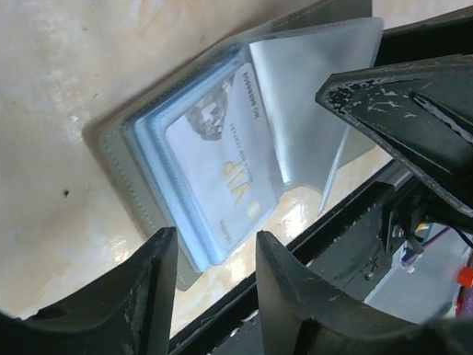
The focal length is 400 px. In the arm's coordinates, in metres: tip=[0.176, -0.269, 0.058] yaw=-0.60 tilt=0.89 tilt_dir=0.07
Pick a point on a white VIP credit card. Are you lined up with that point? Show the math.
White VIP credit card: pixel (219, 136)
Going straight down, the gripper lands at: (143, 205)
Error right in the picture: about 0.034 m
Error up in the picture: about 0.028 m
Picture right, in the arm's axes = (cos(yaw), sin(yaw)) = (cos(-0.60), sin(-0.60)) = (0.825, -0.565)
Picture up, in the arm's axes = (-sin(yaw), cos(yaw)) = (0.565, 0.825)
Move = error right * picture right + error up * picture up = 0.034 * (0.825, -0.565) + 0.028 * (0.565, 0.825) = (0.044, 0.004) m
New position = tip + move = (0.176, -0.269) + (0.044, 0.004) = (0.220, -0.265) m
Length of the move = sqrt(0.044^2 + 0.004^2) = 0.044 m
Lined up (within 0.02 m)? 0.044 >= 0.02, so no
